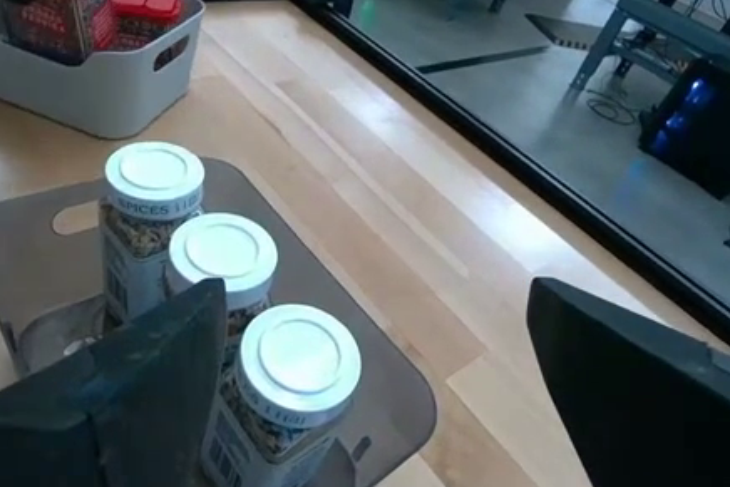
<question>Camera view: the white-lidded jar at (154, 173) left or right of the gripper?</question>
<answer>left</answer>
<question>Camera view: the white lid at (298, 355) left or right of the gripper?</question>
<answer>left</answer>
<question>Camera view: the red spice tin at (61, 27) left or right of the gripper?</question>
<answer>left</answer>
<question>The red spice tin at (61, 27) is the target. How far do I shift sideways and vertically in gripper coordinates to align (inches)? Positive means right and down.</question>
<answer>(-7.9, -1.8)</answer>
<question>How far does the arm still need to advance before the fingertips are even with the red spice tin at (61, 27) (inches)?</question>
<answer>12.1</answer>
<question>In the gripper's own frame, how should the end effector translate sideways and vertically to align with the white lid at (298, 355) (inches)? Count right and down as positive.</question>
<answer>(-0.9, 2.4)</answer>
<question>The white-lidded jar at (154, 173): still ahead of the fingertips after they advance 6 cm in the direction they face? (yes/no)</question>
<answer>Yes</answer>
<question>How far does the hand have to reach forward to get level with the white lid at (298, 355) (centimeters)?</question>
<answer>7.1</answer>
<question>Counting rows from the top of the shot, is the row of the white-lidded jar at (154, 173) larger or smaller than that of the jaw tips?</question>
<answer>Smaller</answer>
